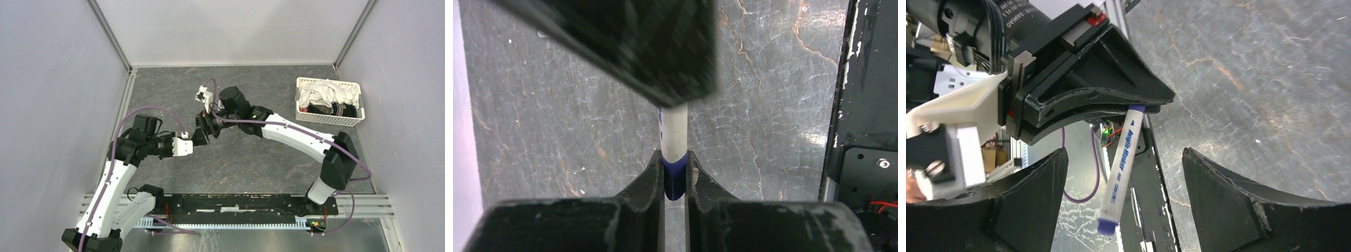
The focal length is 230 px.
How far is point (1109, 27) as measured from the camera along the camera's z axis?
0.560 feet

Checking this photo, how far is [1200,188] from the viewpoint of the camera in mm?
111

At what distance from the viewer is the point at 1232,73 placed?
0.347 meters

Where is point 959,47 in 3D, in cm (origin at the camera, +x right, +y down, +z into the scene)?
(-10.6, -5.0, 14.1)

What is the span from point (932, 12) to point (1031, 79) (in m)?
0.079

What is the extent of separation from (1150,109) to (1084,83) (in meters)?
0.072

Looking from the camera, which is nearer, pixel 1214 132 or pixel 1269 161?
pixel 1269 161

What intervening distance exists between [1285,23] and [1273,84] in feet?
0.289

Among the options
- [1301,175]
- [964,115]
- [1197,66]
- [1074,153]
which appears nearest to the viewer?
[964,115]

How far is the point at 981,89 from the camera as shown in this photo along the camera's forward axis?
0.119 m

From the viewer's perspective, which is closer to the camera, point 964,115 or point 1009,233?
point 1009,233

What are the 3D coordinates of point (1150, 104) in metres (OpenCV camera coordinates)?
(0.019, -0.018, 0.189)

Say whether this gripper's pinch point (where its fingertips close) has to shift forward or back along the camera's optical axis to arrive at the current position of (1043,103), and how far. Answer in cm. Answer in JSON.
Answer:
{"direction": "back", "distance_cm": 2.4}

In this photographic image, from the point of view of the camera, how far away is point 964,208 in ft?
0.179

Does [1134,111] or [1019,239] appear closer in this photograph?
[1019,239]

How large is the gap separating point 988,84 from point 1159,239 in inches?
14.35

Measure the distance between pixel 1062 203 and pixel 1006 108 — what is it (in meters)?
0.486

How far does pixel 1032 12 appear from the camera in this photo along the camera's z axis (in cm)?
14.7

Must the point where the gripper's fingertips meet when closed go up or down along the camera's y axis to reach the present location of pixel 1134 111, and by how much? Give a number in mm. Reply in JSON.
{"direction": "up", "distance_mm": 28}

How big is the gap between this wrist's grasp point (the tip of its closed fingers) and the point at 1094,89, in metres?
0.046

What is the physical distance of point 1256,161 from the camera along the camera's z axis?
30.9 cm

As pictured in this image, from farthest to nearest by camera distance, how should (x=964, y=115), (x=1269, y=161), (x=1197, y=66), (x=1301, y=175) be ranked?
(x=1197, y=66) > (x=1269, y=161) > (x=1301, y=175) > (x=964, y=115)

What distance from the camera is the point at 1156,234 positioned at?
0.390m

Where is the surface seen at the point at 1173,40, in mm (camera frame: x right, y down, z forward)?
(87, -163, 430)

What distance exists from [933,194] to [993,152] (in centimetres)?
295.4

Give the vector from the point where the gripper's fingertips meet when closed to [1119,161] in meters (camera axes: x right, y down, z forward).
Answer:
(-0.004, 0.008, 0.008)

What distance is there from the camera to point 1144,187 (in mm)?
418
